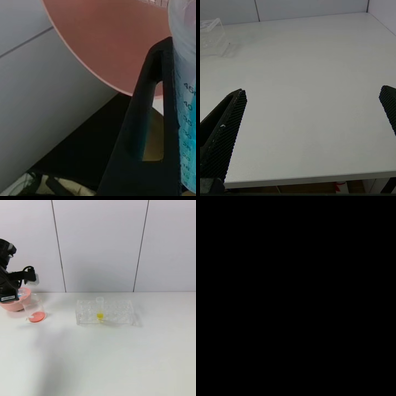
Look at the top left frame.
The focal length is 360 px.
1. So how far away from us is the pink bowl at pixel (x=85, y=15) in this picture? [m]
0.304 m.
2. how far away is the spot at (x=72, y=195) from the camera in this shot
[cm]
96.1 cm.
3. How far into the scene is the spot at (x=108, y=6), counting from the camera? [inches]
12.1 in.
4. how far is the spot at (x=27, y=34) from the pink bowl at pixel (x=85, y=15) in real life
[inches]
6.2 in.
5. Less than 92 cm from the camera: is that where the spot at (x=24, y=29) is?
Yes.
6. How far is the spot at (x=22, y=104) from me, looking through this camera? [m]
0.544 m.
